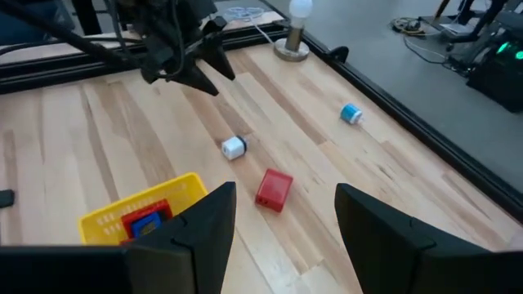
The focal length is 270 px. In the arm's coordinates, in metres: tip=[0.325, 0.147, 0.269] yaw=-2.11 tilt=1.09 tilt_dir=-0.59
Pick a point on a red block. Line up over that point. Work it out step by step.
Red block: pixel (273, 191)
Going straight down, the gripper lands: below the image
Error right in the image: about 0.031 m
Error up in the image: about 0.166 m
Image right, in the arm's axes = (cos(yaw), sin(yaw)) = (cos(-2.11), sin(-2.11)) = (-0.513, -0.858)
Image up, in the arm's axes = (-sin(yaw), cos(yaw)) = (0.858, -0.513)
Move = error right * image right + error up * image up = 0.031 * (-0.513, -0.858) + 0.166 * (0.858, -0.513) = (0.127, -0.112) m
New position = tip + move = (0.325, 0.147) + (0.127, -0.112) = (0.452, 0.035) m
Length of the move = sqrt(0.127^2 + (-0.112)^2) = 0.169 m
Already lined up (within 0.02 m)? 0.169 >= 0.02, so no
